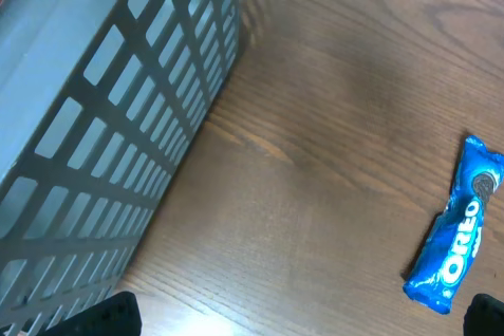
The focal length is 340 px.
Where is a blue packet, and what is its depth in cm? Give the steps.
Pixel: (453, 241)
Endpoints: (425, 304), (490, 152)
Apparent size = sqrt((490 - 425)^2 + (304 - 152)^2) = 165 px
True size: about 18.0 cm
Distance from the camera = focal length * true size / apparent size = 340 * 18.0 / 165 = 37.1 cm
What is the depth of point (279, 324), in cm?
35.4
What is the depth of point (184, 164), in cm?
36.9
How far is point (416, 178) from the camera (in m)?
0.393
